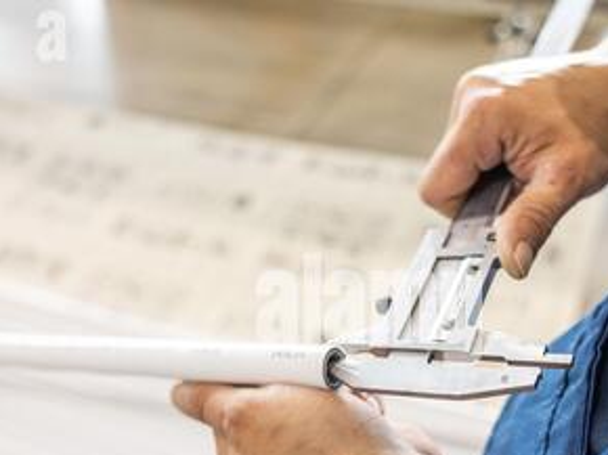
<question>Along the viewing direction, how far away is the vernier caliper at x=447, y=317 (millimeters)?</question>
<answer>From the viewpoint of this photo, the vernier caliper at x=447, y=317 is 786 mm away.</answer>
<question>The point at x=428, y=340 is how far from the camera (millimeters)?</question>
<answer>Looking through the camera, the point at x=428, y=340 is about 777 mm away.</answer>
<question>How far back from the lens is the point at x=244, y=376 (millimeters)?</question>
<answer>Along the camera's viewing axis, the point at x=244, y=376 is 828 mm out.</answer>
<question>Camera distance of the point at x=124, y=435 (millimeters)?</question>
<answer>From where the picture was taken, the point at x=124, y=435 is about 1111 mm away.</answer>
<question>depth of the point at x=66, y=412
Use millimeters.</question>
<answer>Relative to the camera, the point at x=66, y=412 sits at a depth of 1122 mm.</answer>
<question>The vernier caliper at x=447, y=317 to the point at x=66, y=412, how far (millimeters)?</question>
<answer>As the crow flies, the vernier caliper at x=447, y=317 to the point at x=66, y=412 is 449 mm.</answer>
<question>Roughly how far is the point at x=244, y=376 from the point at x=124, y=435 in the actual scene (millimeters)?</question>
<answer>The point at x=244, y=376 and the point at x=124, y=435 are 313 mm apart.</answer>
